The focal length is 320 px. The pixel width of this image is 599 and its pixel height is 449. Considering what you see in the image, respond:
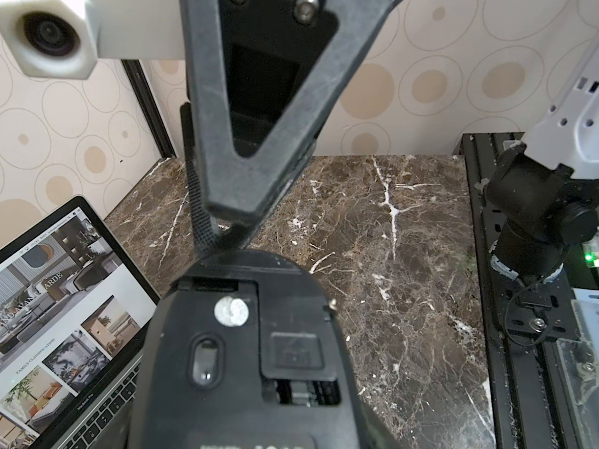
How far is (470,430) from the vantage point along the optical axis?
0.331 meters

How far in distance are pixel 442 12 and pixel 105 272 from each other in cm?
64.7

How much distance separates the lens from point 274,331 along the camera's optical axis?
8.6 cm

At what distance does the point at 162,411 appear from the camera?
0.066 meters

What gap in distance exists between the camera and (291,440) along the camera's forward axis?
6.8 cm

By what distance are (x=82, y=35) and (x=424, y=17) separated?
0.611 metres

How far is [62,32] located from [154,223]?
0.558m

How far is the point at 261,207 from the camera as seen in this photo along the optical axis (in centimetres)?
8.3

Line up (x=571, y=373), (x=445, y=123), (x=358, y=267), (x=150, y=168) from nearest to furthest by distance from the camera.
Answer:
(x=571, y=373) → (x=358, y=267) → (x=445, y=123) → (x=150, y=168)

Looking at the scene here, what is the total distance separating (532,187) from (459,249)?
147mm

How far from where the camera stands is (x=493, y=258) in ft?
1.471

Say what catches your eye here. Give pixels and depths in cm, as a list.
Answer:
- black wireless mouse [236, 395]: 7.2 cm

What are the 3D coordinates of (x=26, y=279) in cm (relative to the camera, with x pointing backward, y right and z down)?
(-30.5, -30.4, 5.7)

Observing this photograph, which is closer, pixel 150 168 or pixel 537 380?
pixel 537 380

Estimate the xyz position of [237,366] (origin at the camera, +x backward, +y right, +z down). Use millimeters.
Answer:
(-77, -16, 34)

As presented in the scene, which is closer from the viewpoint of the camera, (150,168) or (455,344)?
(455,344)

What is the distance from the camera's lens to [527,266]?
0.417 m

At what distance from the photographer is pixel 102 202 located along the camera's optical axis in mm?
697
